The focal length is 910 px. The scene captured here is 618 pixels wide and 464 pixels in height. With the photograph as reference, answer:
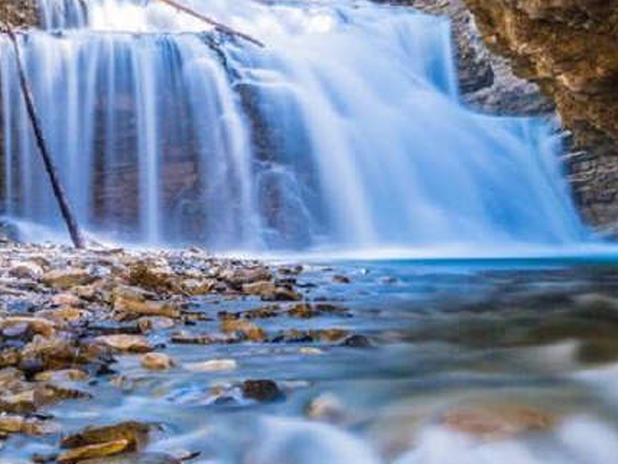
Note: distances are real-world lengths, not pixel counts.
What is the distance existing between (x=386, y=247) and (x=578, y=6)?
894 centimetres

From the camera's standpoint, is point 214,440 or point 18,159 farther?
point 18,159

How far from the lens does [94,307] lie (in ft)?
25.0

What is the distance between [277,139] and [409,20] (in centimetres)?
616

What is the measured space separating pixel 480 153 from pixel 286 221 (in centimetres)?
433

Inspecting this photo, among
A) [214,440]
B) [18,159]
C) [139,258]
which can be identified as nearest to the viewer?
[214,440]

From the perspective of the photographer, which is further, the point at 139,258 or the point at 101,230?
the point at 101,230

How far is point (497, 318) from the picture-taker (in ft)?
27.5

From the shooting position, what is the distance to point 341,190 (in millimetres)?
17181

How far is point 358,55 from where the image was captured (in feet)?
65.9

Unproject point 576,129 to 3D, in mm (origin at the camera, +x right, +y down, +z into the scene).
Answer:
(3624, -1426, 12521)

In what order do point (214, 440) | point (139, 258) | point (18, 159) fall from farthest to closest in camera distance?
point (18, 159), point (139, 258), point (214, 440)

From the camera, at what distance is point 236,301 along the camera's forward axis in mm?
8606

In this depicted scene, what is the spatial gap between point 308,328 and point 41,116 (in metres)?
9.13

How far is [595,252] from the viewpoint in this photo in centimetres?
1555

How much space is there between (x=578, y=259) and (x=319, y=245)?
444cm

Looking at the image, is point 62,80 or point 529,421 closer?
point 529,421

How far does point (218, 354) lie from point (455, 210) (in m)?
11.5

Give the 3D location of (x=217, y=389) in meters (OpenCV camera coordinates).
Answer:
(-0.54, 0.89, 5.30)

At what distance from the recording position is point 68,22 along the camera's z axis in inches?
701

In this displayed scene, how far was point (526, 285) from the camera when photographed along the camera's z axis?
35.8 ft

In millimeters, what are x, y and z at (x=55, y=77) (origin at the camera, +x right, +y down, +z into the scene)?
(-4359, -2658, 15108)

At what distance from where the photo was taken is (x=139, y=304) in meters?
7.64
